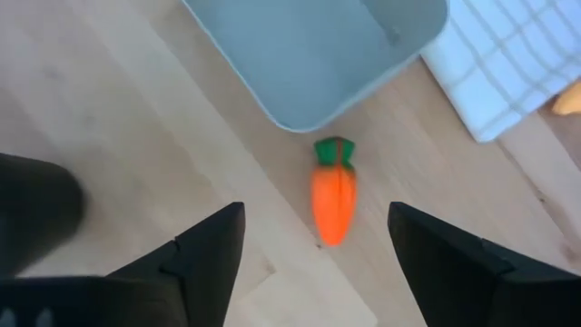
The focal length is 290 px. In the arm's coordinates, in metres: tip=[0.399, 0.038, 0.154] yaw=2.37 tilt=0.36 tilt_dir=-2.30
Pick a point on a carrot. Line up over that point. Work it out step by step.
Carrot: at (333, 183)
Going straight down, the gripper lands at: (307, 190)
Offset right in the image: about 0.019 m
Offset up in the image: about 0.008 m
Image right, in the arm's axes = (cos(yaw), sin(yaw)) = (cos(2.37), sin(2.37)) = (-0.717, 0.697)
Image up, in the arm's axes = (-sin(yaw), cos(yaw)) = (-0.697, -0.717)
Move = offset right * image right + offset up * image up = 0.019 * (-0.717, 0.697) + 0.008 * (-0.697, -0.717) = (-0.019, 0.008) m
Target = tip + move = (0.399, 0.038) + (-0.019, 0.008) = (0.380, 0.046) m
Length of the move = sqrt((-0.019)^2 + 0.008^2) = 0.021 m
Lined up before moving (within 0.02 m)? 0.021 >= 0.02, so no
